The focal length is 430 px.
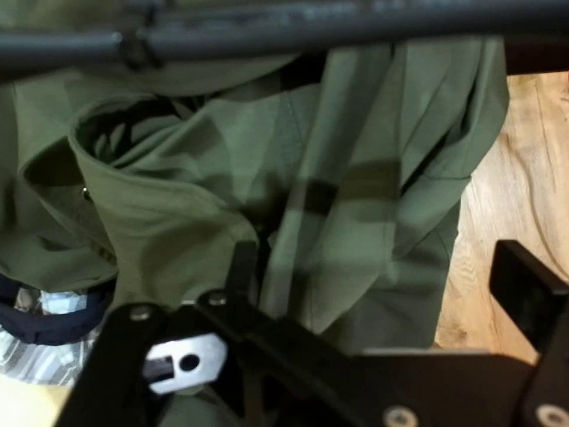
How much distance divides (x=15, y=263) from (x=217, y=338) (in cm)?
23.2

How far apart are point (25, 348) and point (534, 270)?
1.166 feet

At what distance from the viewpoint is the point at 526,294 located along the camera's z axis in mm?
136

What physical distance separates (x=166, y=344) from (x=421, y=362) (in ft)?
0.20

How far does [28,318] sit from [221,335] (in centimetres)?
24.1

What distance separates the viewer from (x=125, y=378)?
8.7 centimetres

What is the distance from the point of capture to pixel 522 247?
5.78 inches

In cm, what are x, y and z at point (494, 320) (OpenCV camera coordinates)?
(52.3, 26.7, 107.1)

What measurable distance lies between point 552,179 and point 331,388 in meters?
1.13

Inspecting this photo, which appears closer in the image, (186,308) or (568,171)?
(186,308)

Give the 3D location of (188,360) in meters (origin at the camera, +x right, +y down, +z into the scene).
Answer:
(-0.025, 0.039, 0.115)

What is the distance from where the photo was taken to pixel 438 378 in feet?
0.29

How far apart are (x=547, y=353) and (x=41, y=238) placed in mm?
301

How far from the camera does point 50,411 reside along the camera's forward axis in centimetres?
39.9

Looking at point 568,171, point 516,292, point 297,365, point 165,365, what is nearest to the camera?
point 297,365

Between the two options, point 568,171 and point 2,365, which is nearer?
point 2,365

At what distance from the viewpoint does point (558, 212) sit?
1038 millimetres

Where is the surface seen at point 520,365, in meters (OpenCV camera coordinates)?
(0.050, 0.032, 0.092)

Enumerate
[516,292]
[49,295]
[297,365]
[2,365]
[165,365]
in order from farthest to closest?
[2,365], [49,295], [516,292], [165,365], [297,365]

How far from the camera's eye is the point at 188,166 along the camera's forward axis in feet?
0.68

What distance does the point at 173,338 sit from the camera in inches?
4.32

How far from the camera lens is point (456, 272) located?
101.0cm
